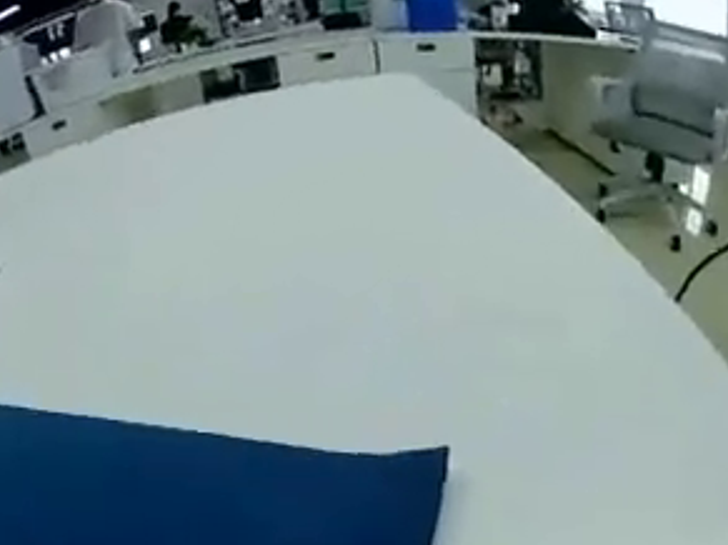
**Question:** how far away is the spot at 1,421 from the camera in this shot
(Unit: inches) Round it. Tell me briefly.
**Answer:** Depth: 8 inches.

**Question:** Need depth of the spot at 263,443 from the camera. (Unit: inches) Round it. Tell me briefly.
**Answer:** Close to 7 inches.

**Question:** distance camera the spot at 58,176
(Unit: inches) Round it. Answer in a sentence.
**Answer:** It's roughly 26 inches from the lens.

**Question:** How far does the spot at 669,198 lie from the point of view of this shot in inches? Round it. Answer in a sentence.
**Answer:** I'd estimate 87 inches.

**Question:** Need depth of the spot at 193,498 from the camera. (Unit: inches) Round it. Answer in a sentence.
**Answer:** Its depth is about 6 inches.

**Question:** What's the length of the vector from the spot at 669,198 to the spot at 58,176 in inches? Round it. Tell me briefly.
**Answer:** ~95 inches

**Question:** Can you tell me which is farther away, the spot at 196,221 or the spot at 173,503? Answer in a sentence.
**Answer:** The spot at 196,221 lies farther out.

